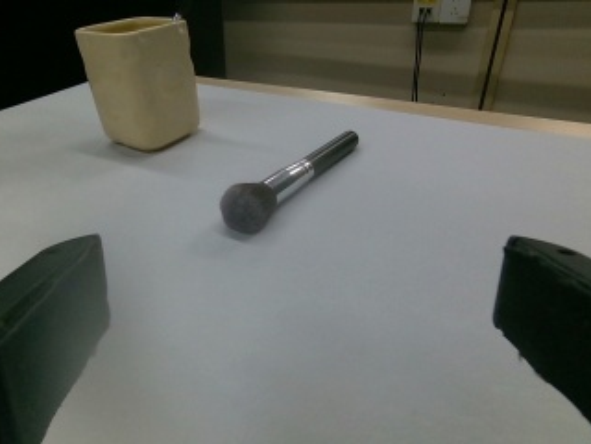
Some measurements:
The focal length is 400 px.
less depth (pixel (525,394) vs pixel (434,130))	Pixel (525,394)
real distance pixel (497,182) to pixel (115,370)	287 mm
estimated depth of pixel (427,409)	166 mm
nearer the camera, pixel (497,182) or pixel (307,332)	Pixel (307,332)
larger camera distance pixel (115,370) or pixel (473,239)	Pixel (473,239)
